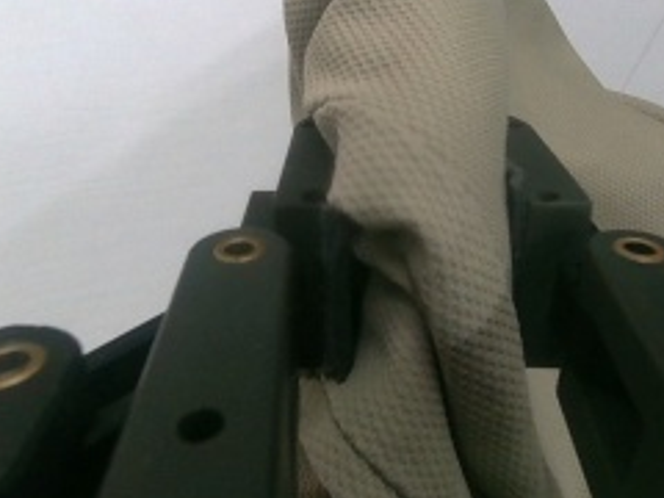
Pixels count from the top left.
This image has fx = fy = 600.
<question>Distance from the surface at (29, 89) to the fabric @ (430, 206)? Roughly is fine. Tell me briefly.</question>
<answer>Roughly 203 mm in a straight line.</answer>
<question>Distance of the fabric @ (430, 206) from the lens? Roughly is fine. Tell me briefly.</question>
<answer>Close to 79 mm.</answer>
<question>What is the distance between the camera and the surface at (601, 148)? Roughly is fine. Tell me briefly.</question>
<answer>Looks like 140 mm.</answer>
<question>Camera distance of the surface at (374, 233)? Roughly is fine. Tell me briefly.</question>
<answer>Roughly 84 mm from the viewpoint.</answer>
